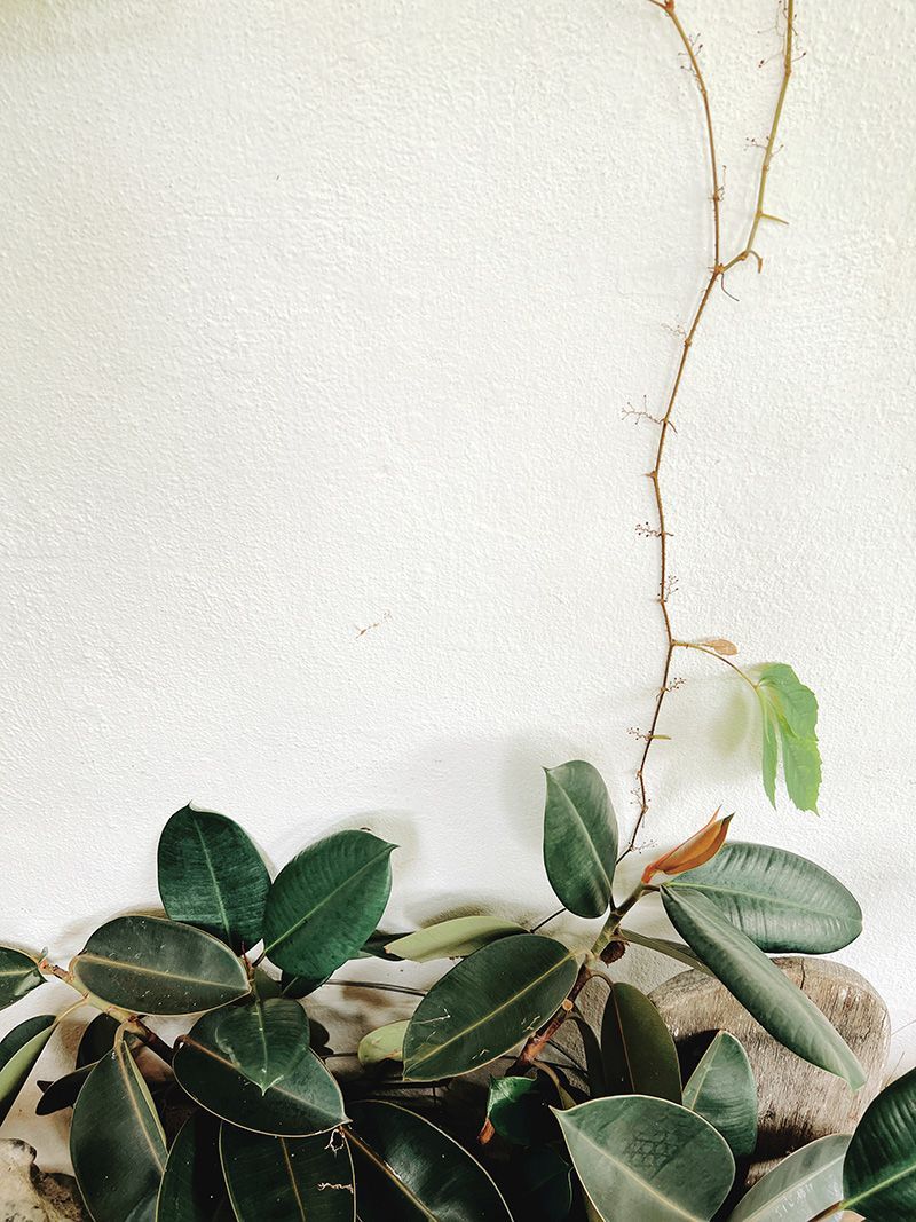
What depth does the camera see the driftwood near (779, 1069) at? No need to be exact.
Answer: 923 millimetres.
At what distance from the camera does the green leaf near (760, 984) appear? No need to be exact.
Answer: The green leaf near (760, 984) sits about 694 millimetres away.
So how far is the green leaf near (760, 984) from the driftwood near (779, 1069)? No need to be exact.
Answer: Roughly 298 millimetres.
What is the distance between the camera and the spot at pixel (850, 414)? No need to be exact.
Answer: The spot at pixel (850, 414) sits about 735 millimetres away.
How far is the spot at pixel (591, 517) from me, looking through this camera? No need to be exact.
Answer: I'd say 767 millimetres.
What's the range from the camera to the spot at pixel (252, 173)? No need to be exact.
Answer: I'd estimate 643 millimetres.
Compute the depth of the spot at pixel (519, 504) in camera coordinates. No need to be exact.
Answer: 760 millimetres, roughly.
